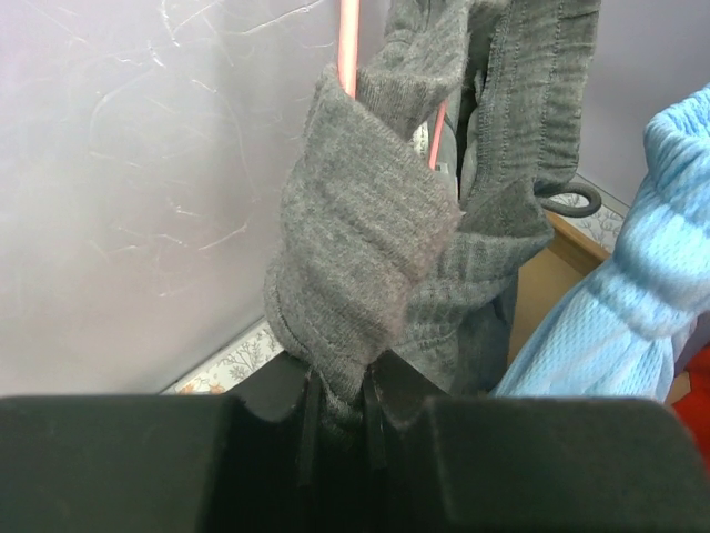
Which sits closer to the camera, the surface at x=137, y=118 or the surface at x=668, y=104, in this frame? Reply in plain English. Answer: In the comparison between the surface at x=137, y=118 and the surface at x=668, y=104, the closer to the camera is the surface at x=137, y=118.
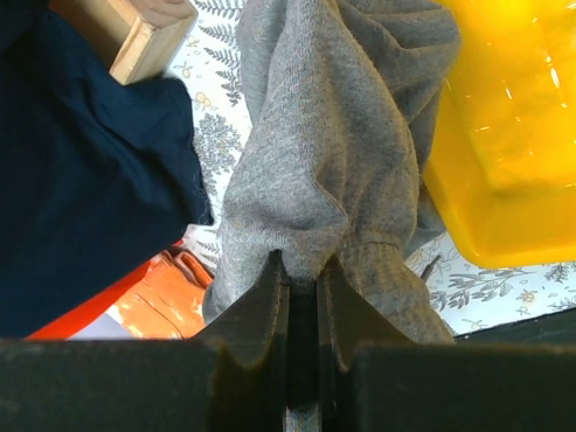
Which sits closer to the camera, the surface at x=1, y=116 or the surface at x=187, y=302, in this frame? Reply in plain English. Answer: In the comparison between the surface at x=1, y=116 and the surface at x=187, y=302, the closer to the camera is the surface at x=1, y=116.
